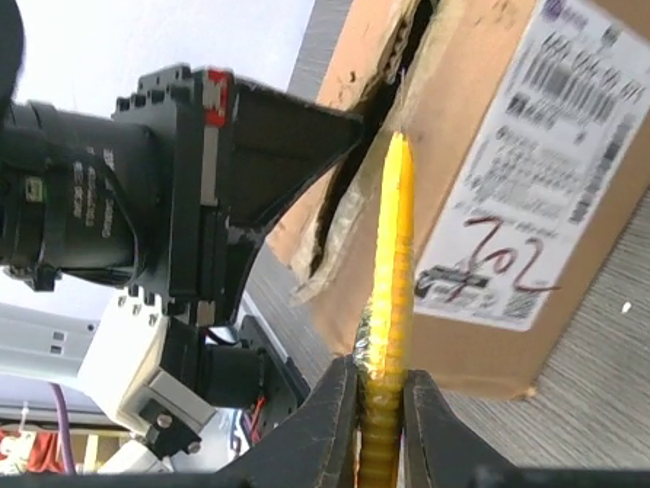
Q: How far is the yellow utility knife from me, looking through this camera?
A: 13 centimeters.
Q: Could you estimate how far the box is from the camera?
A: 20 centimeters.
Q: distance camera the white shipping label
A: 22 centimeters.
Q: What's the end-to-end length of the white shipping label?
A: 13 centimeters.
